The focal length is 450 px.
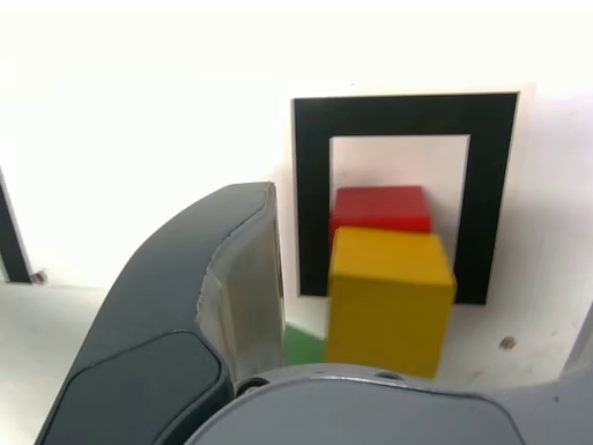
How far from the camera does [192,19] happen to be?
0.202 metres

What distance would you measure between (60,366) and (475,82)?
0.304m

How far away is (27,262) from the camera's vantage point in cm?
26.8

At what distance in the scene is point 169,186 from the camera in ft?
0.772

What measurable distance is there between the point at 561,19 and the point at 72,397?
0.693 feet

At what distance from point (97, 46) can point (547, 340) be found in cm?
27.0

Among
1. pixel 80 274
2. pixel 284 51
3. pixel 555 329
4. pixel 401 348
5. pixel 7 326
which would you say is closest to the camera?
pixel 401 348

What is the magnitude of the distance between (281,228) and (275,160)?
37mm

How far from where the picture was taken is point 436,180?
21.6 cm

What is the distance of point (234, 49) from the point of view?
0.672 feet

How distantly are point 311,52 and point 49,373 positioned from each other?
0.275m

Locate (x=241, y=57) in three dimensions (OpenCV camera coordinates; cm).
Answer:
(-2.6, -7.6, 20.6)

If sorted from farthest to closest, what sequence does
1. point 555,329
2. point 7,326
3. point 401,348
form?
point 7,326
point 555,329
point 401,348

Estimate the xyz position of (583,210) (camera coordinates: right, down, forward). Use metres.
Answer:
(0.130, -0.005, 0.212)

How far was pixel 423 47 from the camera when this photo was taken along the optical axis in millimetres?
195

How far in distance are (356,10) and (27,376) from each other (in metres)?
0.316

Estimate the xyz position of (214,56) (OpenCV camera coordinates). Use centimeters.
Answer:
(-3.8, -7.7, 20.7)

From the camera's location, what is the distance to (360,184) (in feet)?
0.726

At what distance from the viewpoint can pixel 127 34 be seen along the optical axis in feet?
0.683

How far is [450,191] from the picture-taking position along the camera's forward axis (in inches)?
8.53

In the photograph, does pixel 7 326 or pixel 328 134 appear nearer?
pixel 328 134

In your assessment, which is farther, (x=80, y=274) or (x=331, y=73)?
(x=80, y=274)

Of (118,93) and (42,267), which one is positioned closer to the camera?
(118,93)
